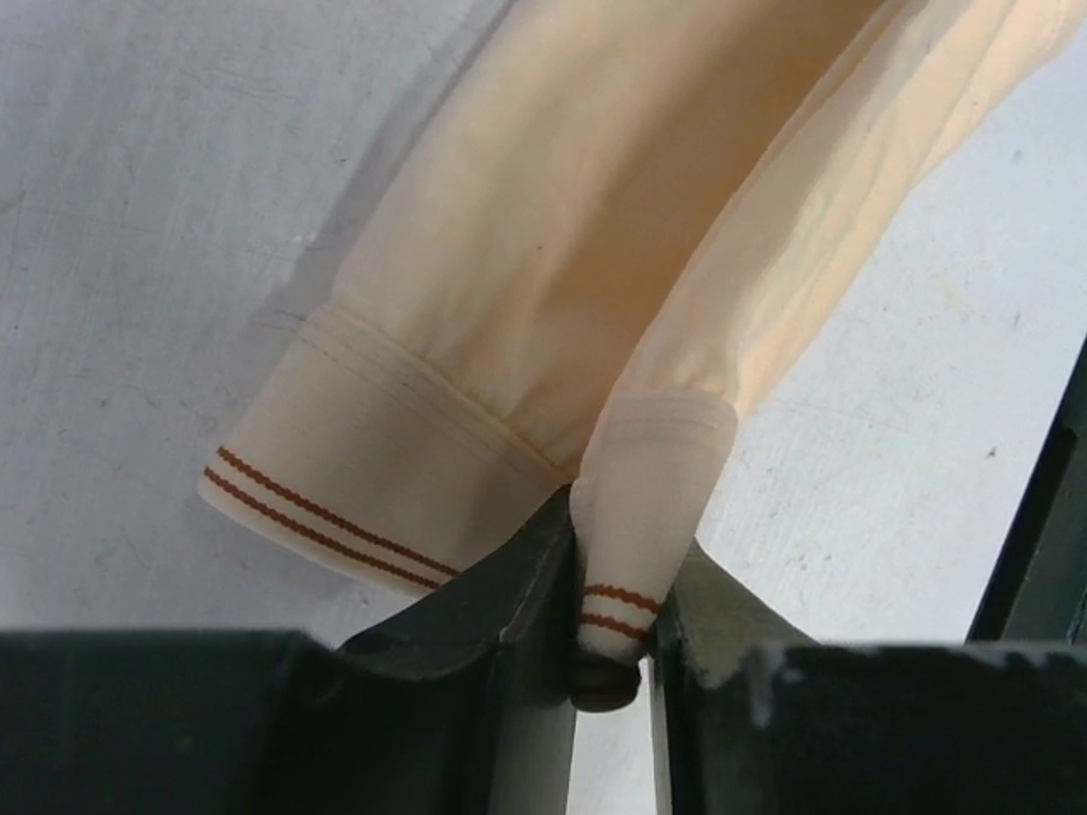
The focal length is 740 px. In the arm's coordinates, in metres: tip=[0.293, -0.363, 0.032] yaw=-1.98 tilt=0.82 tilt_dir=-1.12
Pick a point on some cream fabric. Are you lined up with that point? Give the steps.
Cream fabric: at (605, 219)
Spot straight below the gripper: (566, 469)
Error right in the picture ≈ 0.011 m
Error up in the picture ≈ 0.054 m
Picture right, in the arm's axes = (cos(yaw), sin(yaw)) = (cos(-1.98), sin(-1.98)) = (-0.398, -0.917)
Picture up, in the arm's axes = (-sin(yaw), cos(yaw)) = (0.917, -0.398)
Move = error right · picture right + error up · picture up = 0.011 · (-0.398, -0.917) + 0.054 · (0.917, -0.398) = (0.045, -0.032) m
Goal = tip + move = (0.293, -0.363) + (0.045, -0.032) = (0.338, -0.395) m
Length of the move = √(0.045² + (-0.032)²) = 0.055 m
Lined up (within 0.02 m)? 0.055 ≥ 0.02, so no
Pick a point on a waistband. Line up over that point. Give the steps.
Waistband: at (622, 588)
Spot straight below the gripper: (566, 469)
Error right in the picture ≈ -0.023 m (as if seen from straight overhead; perspective puts the point's pixel right of the landing spot)
Error up in the picture ≈ 0.005 m (as if seen from straight overhead; perspective puts the point's pixel below the landing spot)
Picture right, in the arm's axes = (cos(yaw), sin(yaw)) = (cos(-1.98), sin(-1.98)) = (-0.398, -0.917)
Picture up, in the arm's axes = (-sin(yaw), cos(yaw)) = (0.917, -0.398)
Move = error right · picture right + error up · picture up = -0.023 · (-0.398, -0.917) + 0.005 · (0.917, -0.398) = (0.014, 0.019) m
Goal = tip + move = (0.293, -0.363) + (0.014, 0.019) = (0.307, -0.344) m
Length of the move = √(0.014² + 0.019²) = 0.024 m
Lined up before moving (within 0.02 m)? 0.024 ≥ 0.02, so no
